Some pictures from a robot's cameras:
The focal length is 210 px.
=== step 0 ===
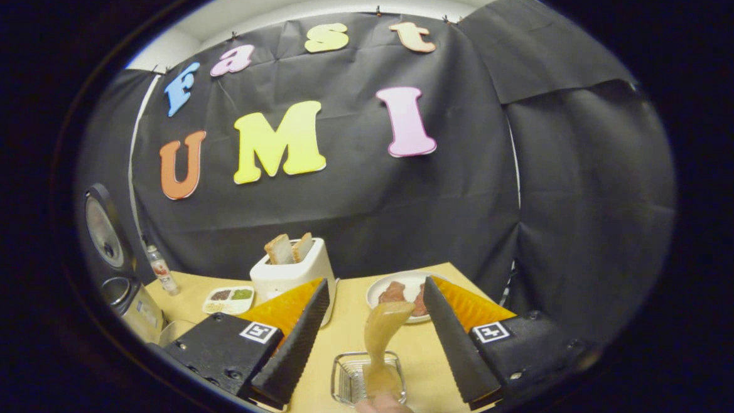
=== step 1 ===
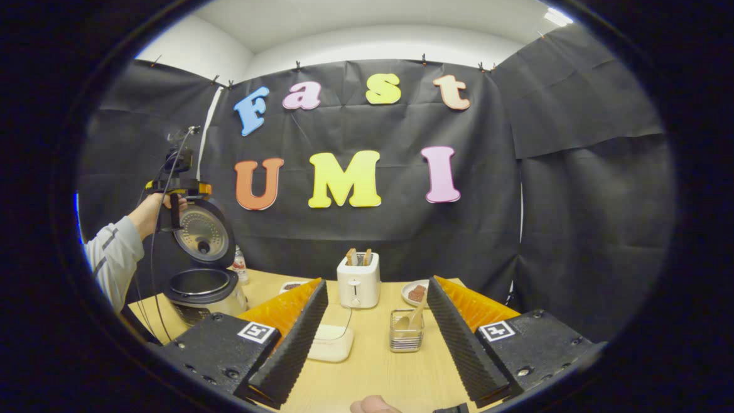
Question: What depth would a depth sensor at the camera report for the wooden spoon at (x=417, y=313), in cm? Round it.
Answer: 39 centimetres

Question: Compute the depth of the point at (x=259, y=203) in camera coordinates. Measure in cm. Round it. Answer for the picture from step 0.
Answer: 63 centimetres

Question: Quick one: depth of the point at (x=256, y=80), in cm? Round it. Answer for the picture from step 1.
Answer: 94 centimetres

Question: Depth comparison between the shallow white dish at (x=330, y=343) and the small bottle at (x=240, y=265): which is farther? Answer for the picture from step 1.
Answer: the small bottle

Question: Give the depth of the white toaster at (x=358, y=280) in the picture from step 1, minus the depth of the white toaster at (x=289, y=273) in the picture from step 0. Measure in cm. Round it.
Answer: 27 centimetres

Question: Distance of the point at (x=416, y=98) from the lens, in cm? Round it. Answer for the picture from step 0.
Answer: 63 centimetres

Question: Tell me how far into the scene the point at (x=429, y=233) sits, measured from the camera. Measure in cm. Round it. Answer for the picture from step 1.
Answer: 92 centimetres

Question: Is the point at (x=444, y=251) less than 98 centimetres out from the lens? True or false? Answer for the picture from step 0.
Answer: true

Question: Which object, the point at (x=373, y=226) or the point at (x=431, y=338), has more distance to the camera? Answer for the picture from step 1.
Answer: the point at (x=373, y=226)

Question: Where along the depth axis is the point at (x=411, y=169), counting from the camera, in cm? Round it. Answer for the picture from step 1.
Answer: 95 centimetres

